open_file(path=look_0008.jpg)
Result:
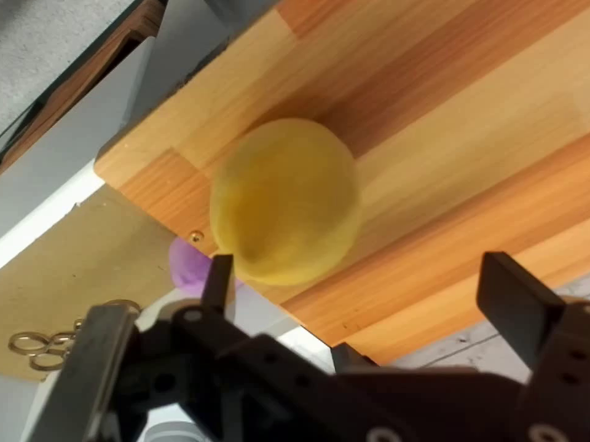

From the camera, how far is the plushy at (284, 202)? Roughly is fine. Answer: 16 cm
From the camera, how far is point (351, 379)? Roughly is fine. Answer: 9 cm
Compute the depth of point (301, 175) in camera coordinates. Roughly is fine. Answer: 17 cm
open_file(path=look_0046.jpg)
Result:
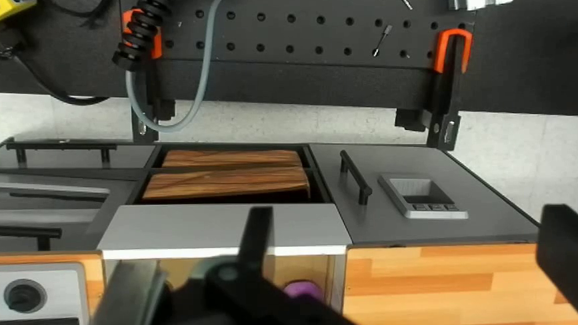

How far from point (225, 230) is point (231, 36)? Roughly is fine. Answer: 34 cm
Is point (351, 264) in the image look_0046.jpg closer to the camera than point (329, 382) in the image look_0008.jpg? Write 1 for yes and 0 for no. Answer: 0
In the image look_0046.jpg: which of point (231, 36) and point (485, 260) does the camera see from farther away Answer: Point (485, 260)
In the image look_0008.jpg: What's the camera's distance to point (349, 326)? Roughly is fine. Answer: 30 cm
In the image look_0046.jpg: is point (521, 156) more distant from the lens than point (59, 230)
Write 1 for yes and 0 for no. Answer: 1
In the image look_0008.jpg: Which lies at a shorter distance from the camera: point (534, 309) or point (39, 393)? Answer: Point (534, 309)
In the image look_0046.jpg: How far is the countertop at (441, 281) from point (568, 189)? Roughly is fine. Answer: 94 cm
